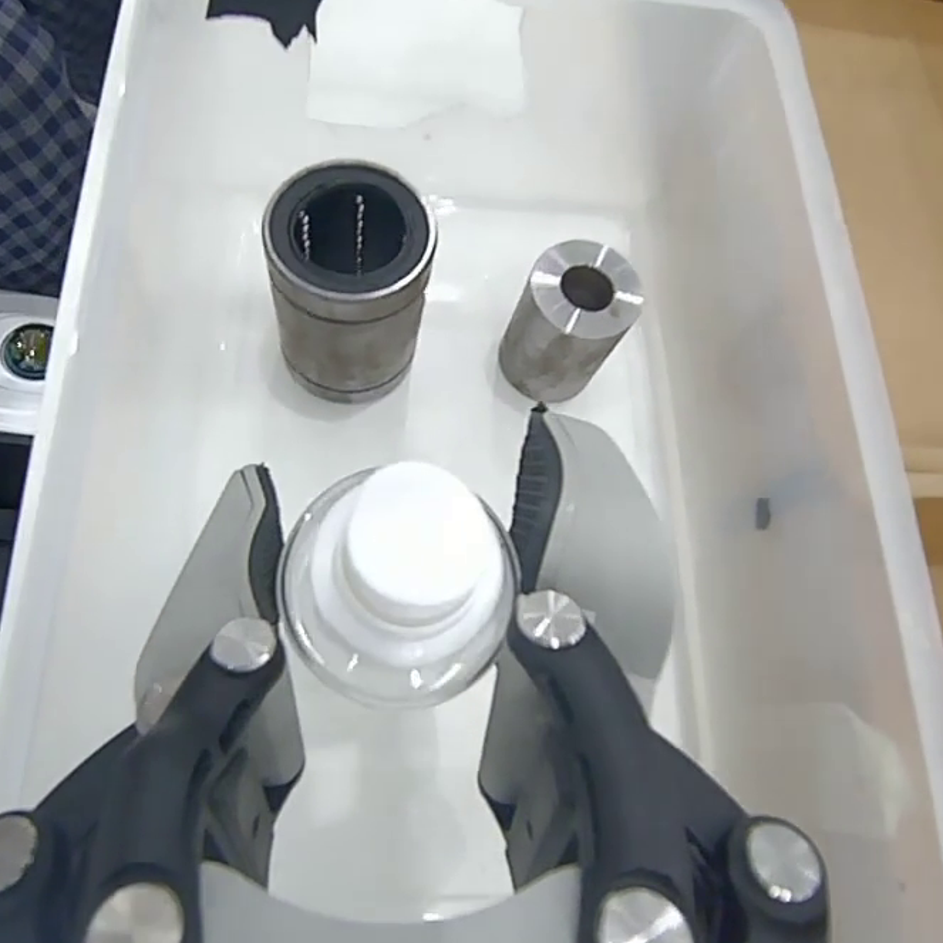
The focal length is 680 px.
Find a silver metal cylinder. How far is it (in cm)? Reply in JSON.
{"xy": [579, 302], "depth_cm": 23.2}
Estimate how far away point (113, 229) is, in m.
0.18
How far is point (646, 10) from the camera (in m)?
0.21
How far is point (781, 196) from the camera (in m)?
0.20
